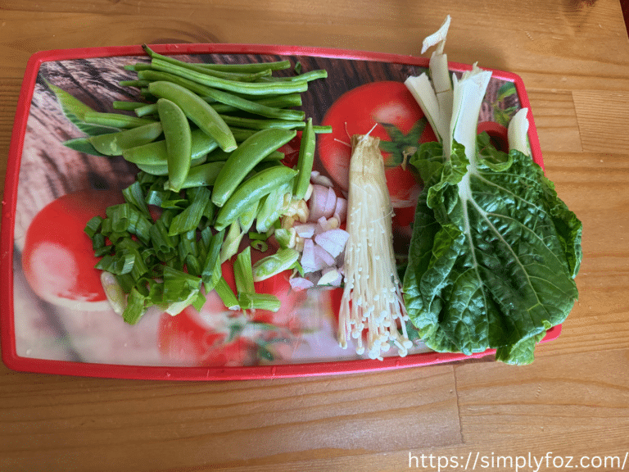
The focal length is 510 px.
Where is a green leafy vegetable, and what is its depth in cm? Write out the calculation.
Pixel: (485, 232)
Endpoints: (448, 20), (507, 362)
Apparent size = sqrt((507 - 448)**2 + (362 - 20)**2) = 347 px
Actual size ~ 22.3 cm
Depth = focal length * actual size / apparent size = 510 * 22.3 / 347 = 32.8 cm
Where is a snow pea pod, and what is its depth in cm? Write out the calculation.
Pixel: (161, 154)
Endpoints: (124, 157), (216, 142)
Apparent size = sqrt((216 - 124)**2 + (157 - 142)**2) = 93 px
Actual size ~ 5.9 cm
Depth = focal length * actual size / apparent size = 510 * 5.9 / 93 = 32.4 cm
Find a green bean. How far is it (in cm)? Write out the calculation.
Pixel: (226, 97)
Endpoints: (139, 75), (303, 116)
Apparent size = sqrt((303 - 139)**2 + (116 - 75)**2) = 169 px
Actual size ~ 11.5 cm
Depth = focal length * actual size / apparent size = 510 * 11.5 / 169 = 34.7 cm
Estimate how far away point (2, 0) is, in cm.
38.2
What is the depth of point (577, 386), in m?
0.36
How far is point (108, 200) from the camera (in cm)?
33.8
